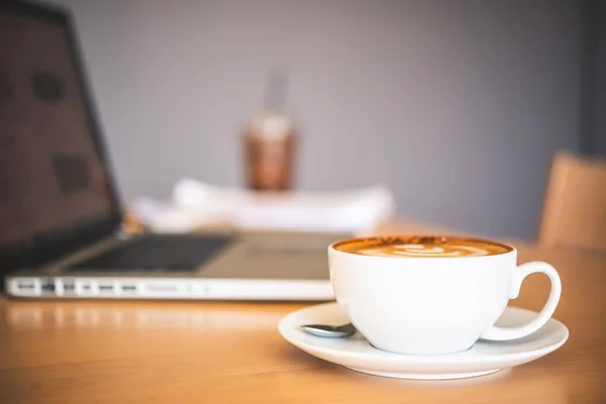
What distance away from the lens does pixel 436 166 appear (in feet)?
9.84

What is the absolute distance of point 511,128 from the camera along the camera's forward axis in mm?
3082

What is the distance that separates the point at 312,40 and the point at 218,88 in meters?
0.39

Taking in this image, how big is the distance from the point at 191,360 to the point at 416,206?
8.30 feet

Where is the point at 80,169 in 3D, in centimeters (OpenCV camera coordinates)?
(-30, -4, 104)

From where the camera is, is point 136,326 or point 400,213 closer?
point 136,326

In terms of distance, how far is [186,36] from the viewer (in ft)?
8.79

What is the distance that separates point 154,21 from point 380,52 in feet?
2.73

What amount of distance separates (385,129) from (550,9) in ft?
2.84

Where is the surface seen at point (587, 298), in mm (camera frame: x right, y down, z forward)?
(259, 88, 708)

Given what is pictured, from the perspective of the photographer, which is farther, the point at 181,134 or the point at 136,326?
the point at 181,134

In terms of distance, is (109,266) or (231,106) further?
(231,106)

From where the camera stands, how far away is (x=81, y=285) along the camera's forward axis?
2.32 feet

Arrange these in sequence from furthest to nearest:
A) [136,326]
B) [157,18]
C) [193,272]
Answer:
1. [157,18]
2. [193,272]
3. [136,326]

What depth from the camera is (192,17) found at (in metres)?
2.67

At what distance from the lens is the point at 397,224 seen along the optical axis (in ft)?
4.89

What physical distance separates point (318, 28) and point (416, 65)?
407 millimetres

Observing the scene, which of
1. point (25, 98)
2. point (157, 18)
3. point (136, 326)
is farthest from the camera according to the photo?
point (157, 18)

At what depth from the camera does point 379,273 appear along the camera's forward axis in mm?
448

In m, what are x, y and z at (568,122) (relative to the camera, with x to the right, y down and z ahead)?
(1.08, -0.32, 3.18)

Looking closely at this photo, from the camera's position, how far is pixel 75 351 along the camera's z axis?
1.76 feet

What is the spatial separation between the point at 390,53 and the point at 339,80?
0.74 ft

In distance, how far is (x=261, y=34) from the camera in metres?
2.76
